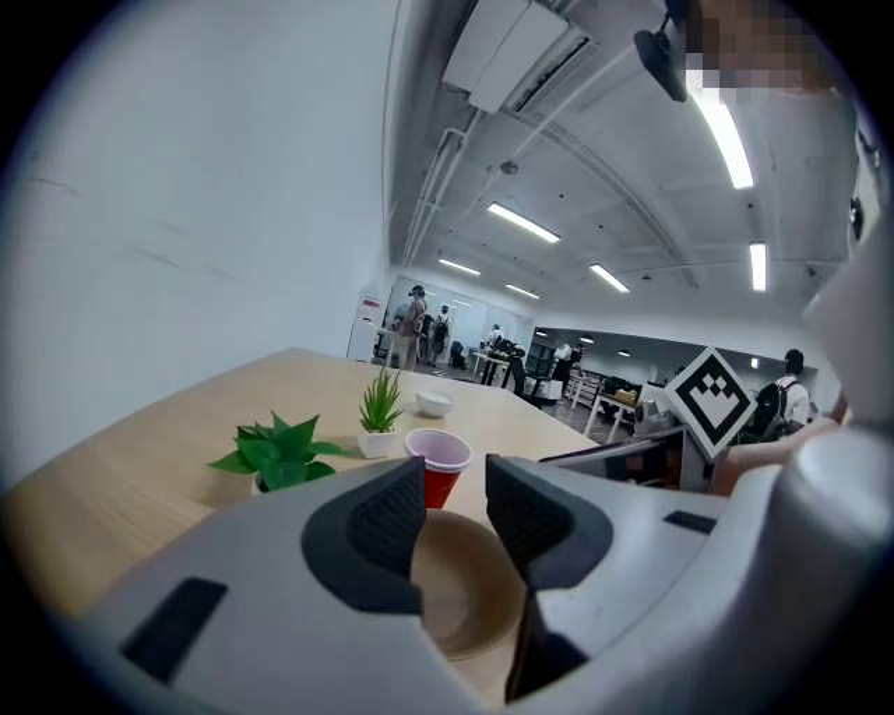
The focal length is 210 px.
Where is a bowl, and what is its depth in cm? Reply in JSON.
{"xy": [433, 402], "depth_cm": 47.0}
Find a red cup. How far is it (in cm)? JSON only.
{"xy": [449, 455], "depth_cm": 24.4}
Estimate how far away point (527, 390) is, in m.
2.890
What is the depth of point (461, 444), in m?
0.242
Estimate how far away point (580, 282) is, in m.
4.982
